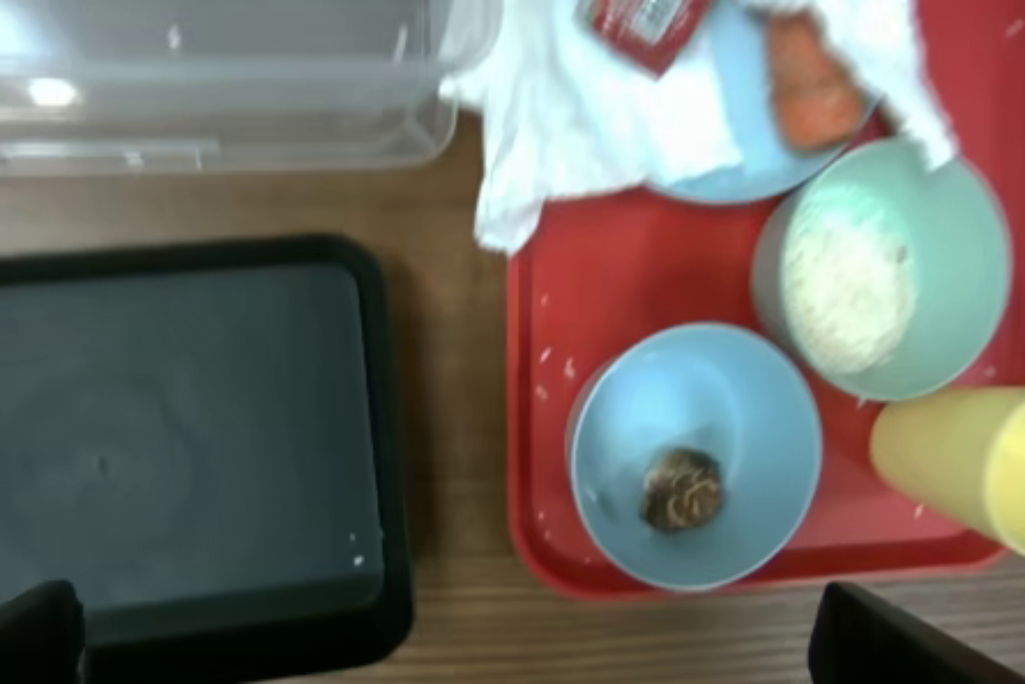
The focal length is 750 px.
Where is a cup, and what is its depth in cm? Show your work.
Location: (1014, 457)
Endpoints: (1005, 388), (1005, 544)
Size in the image = 544 − 388 = 156 px
Physical size ≈ 6.9 cm
Distance from the camera = focal length × physical size ÷ size in the image = 750 × 6.9 ÷ 156 = 33.2 cm
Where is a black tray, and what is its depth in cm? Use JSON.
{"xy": [97, 420], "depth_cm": 32.9}
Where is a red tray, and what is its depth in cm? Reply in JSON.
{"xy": [629, 268], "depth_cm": 36.6}
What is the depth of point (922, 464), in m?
0.355
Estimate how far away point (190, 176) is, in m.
0.330
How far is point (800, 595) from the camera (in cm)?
39.5
